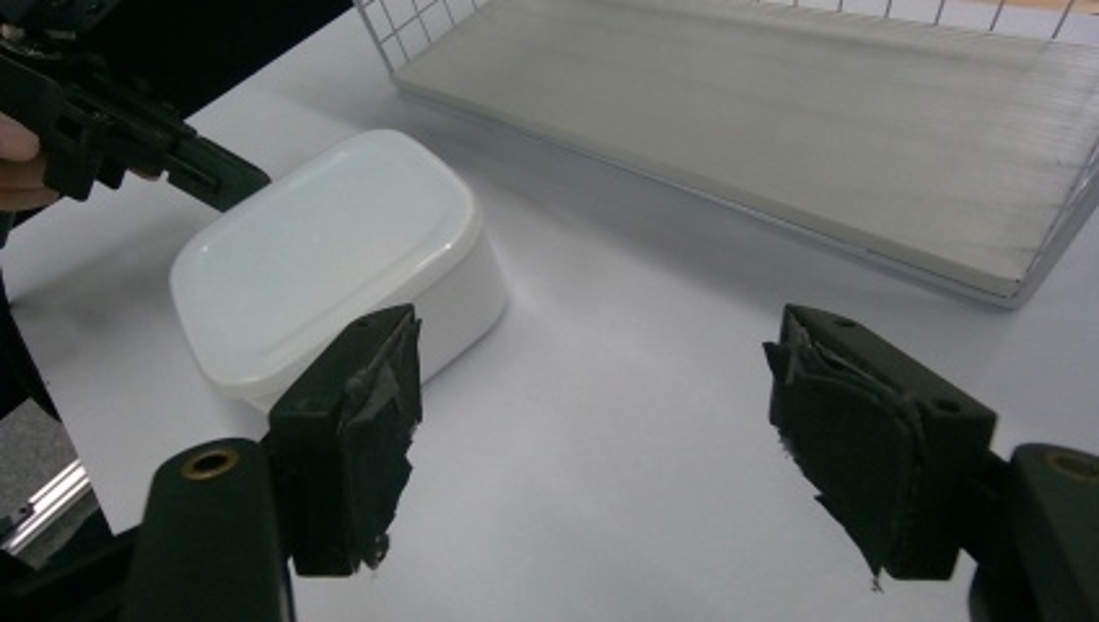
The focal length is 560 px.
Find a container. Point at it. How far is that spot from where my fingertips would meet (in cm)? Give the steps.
Where the fingertips would meet: pixel (592, 353), depth ≈ 11.2 cm
Container: pixel (330, 255), depth ≈ 22.7 cm
Ahead = object depth - fingertip depth = 22.7 - 11.2 = 11.5 cm
Right of the fingertips ≈ -9.7 cm
Down from the fingertips ≈ -3.1 cm
Straight-line distance = √(ahead² + right² + down²) = √(11.5² + (-9.7)² + (-3.1)²) = 15.4 cm
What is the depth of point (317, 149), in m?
0.40
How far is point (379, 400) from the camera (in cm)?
8.3
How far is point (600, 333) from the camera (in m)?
0.25
